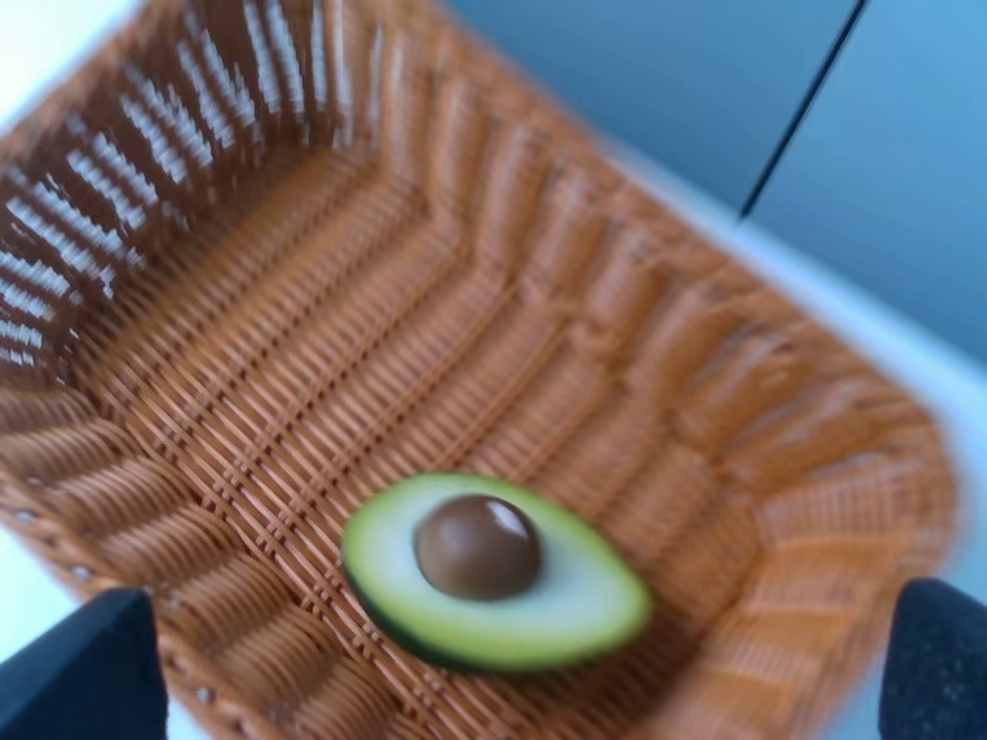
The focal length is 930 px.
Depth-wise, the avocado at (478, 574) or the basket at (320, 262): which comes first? avocado
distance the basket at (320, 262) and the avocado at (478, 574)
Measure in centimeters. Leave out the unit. 14.1
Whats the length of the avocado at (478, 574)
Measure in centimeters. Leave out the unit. 9.0
